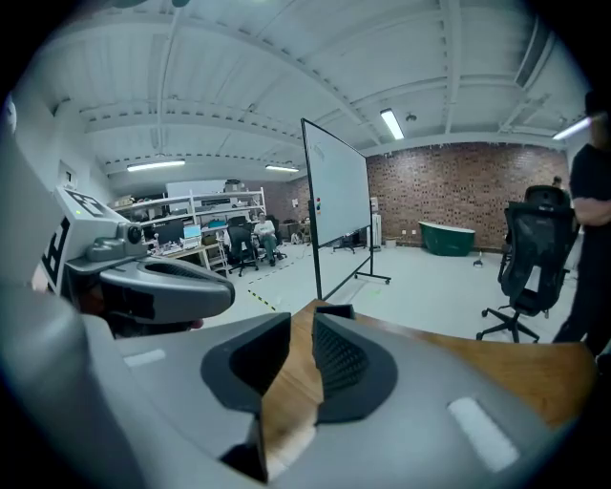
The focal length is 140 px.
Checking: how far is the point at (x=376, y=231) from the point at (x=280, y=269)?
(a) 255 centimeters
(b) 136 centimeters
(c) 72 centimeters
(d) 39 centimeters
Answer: a
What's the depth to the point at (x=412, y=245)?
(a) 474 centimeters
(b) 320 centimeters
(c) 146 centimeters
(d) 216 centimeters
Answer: b
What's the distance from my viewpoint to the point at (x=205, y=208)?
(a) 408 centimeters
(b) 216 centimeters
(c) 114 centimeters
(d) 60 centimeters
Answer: a
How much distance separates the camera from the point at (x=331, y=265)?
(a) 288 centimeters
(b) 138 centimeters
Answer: a
